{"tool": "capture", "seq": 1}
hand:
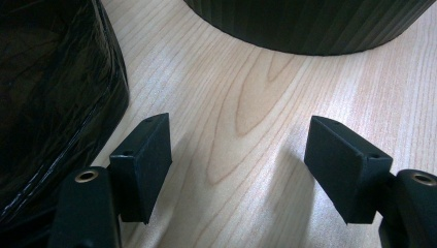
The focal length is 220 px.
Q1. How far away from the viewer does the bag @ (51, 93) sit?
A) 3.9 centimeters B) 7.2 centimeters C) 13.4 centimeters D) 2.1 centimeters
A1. B

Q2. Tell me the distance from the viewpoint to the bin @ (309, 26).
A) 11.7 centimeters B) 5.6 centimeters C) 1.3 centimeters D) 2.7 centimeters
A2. A

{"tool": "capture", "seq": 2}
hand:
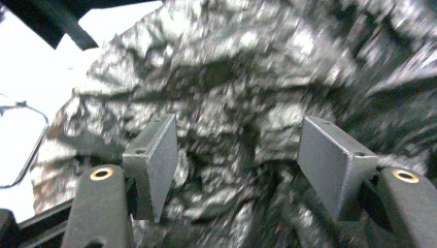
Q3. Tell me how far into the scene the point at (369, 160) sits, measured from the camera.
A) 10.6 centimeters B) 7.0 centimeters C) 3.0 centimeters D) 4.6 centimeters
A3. B

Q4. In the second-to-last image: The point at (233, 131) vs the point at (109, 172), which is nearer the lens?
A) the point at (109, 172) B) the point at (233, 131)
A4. A

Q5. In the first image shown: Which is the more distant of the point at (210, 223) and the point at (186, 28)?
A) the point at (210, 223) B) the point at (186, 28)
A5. B

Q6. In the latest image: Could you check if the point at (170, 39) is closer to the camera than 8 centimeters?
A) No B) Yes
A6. A

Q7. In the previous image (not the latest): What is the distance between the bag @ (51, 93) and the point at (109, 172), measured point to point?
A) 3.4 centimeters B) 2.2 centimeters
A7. A

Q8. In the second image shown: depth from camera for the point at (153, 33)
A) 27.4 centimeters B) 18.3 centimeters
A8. B

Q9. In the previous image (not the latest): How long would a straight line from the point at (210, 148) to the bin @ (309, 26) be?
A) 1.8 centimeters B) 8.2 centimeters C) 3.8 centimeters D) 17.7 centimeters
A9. B

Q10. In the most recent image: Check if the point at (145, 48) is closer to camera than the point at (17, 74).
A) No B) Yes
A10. B

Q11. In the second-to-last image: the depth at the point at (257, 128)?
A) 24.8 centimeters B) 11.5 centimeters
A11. B

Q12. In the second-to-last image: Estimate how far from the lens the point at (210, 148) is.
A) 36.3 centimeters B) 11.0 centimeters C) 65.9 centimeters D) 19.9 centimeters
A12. B

